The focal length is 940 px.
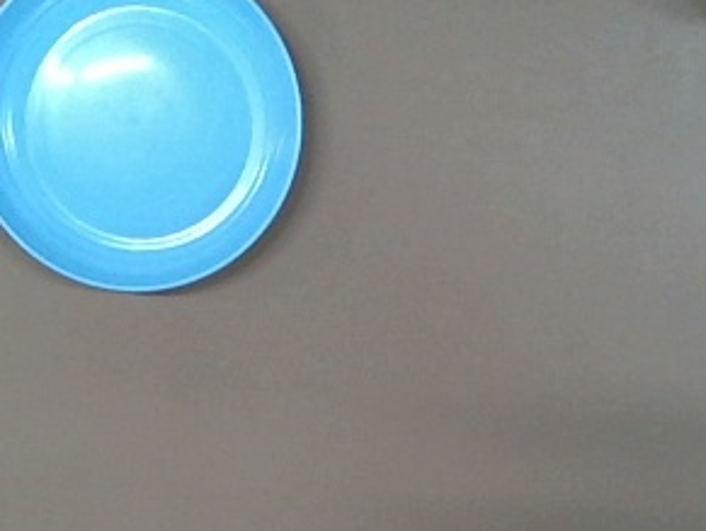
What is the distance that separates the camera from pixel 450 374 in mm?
597

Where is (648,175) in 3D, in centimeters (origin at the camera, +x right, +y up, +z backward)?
(17.9, 5.4, -59.3)

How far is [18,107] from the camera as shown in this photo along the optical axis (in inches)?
21.77

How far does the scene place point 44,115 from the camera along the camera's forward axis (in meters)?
0.558

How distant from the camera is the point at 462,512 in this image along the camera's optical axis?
60.7 centimetres

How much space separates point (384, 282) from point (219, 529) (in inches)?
7.61

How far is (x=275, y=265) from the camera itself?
58.3 cm

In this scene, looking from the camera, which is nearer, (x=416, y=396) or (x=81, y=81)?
(x=81, y=81)

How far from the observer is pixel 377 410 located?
1.958 ft

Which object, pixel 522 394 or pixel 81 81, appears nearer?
pixel 81 81

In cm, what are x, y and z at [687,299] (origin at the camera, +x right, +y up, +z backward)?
(20.8, -2.2, -60.2)

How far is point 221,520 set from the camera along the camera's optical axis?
0.597 metres

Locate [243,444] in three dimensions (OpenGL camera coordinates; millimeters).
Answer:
(-70, -115, -594)

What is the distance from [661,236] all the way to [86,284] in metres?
0.358

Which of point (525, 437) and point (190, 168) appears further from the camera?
point (525, 437)

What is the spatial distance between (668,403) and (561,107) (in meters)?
0.199

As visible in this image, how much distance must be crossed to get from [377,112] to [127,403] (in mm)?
239

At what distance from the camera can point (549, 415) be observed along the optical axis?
604mm

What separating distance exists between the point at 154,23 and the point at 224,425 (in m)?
0.250

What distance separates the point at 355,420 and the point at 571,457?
14.1 cm

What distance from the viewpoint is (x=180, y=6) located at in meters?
0.556
